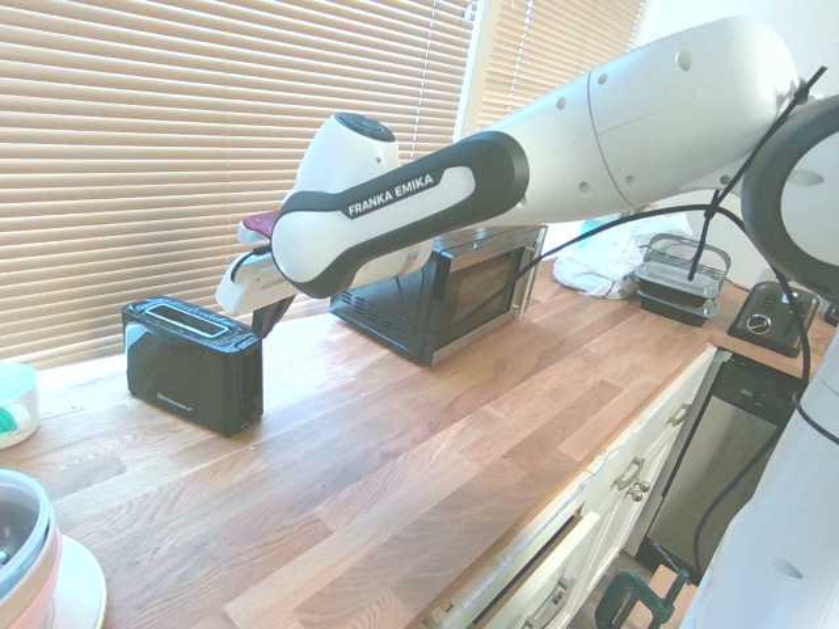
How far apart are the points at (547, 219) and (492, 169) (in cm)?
6.7
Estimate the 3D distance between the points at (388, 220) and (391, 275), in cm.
12.2
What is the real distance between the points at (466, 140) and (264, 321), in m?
0.426
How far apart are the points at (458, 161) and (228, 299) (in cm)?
33.6
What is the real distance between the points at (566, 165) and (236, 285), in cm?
38.1
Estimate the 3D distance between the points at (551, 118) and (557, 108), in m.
0.009
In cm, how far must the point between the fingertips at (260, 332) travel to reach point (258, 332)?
1.5
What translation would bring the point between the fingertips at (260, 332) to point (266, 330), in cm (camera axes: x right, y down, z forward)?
1.3, -0.2, -1.4
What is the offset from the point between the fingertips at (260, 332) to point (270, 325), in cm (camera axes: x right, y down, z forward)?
1.9, -1.0, -1.6
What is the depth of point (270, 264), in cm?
59.2
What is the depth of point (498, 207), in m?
0.385
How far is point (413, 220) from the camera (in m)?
0.411
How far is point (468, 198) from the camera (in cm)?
38.6
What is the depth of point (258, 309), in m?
0.702
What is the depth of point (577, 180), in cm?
37.6
